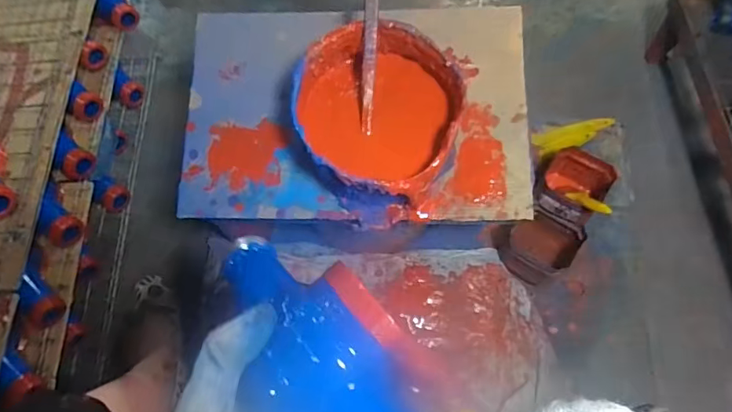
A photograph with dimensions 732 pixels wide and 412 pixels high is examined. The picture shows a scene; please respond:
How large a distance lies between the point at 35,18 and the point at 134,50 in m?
0.22

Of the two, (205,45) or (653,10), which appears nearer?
(205,45)

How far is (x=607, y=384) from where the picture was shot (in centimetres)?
66.1

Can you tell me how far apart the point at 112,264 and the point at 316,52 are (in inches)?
19.56

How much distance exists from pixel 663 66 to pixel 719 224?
0.28 meters

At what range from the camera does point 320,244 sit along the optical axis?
29.90 inches

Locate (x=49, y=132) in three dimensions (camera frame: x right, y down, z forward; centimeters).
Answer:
(-39.4, -9.2, 63.2)

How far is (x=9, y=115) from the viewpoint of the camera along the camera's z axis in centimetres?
63.5

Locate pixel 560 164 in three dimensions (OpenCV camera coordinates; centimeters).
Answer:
(28.8, -6.1, 74.2)

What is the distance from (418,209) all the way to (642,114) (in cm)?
51.7

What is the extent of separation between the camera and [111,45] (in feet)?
2.62

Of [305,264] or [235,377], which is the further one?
[305,264]

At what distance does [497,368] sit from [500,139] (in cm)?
31.7

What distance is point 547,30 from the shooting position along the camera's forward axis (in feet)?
2.96

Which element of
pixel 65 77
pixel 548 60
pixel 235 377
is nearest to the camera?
pixel 235 377

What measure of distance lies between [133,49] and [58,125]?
1.048 ft

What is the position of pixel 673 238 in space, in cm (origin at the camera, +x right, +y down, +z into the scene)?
(47.1, 4.9, 76.4)

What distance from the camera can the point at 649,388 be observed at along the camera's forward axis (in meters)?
0.67

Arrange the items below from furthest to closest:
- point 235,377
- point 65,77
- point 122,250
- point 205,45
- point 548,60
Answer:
point 548,60
point 122,250
point 65,77
point 205,45
point 235,377

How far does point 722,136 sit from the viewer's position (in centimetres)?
67.7

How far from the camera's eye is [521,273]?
710 millimetres

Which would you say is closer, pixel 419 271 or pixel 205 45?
pixel 205 45

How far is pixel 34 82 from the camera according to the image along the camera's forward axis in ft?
2.16
